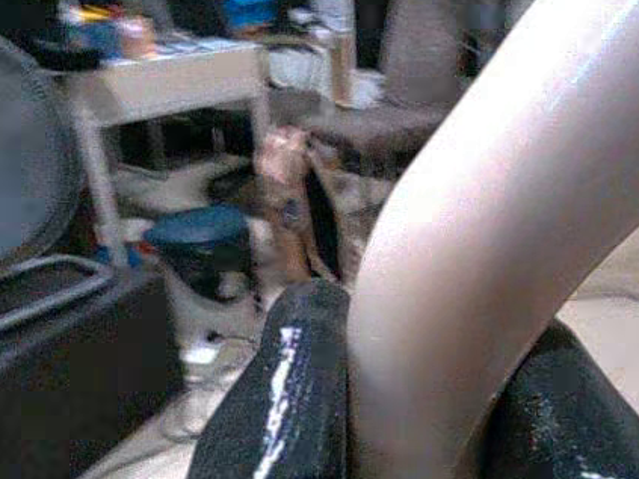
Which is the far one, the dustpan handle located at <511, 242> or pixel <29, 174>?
pixel <29, 174>
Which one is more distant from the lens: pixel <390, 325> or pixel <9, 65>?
pixel <9, 65>
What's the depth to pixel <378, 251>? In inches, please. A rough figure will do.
3 in
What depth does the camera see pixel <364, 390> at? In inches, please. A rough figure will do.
3 in
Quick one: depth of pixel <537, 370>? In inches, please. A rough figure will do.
3 in
